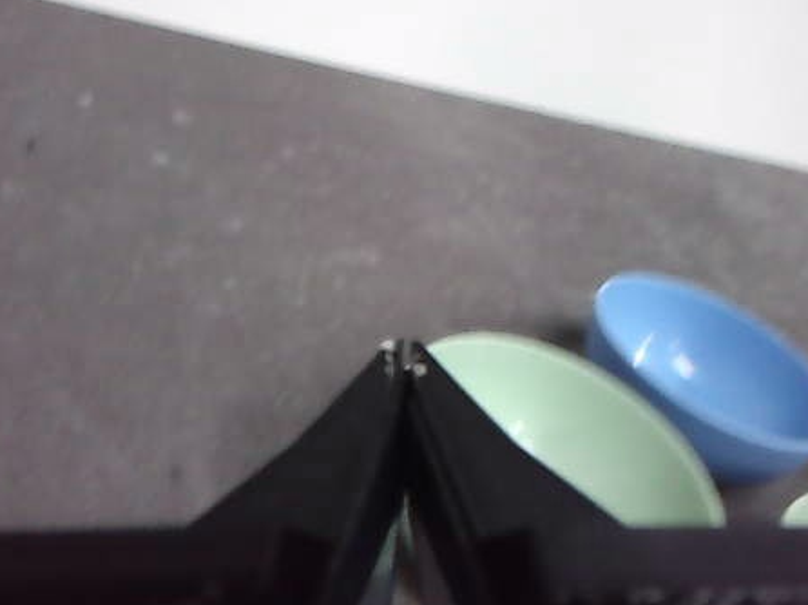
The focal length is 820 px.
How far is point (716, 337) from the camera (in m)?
0.506
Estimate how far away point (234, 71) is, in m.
0.728
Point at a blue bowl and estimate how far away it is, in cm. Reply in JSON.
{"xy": [718, 375], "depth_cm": 49.7}
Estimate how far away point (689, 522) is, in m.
0.331
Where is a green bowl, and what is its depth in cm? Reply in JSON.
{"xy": [589, 430], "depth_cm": 38.0}
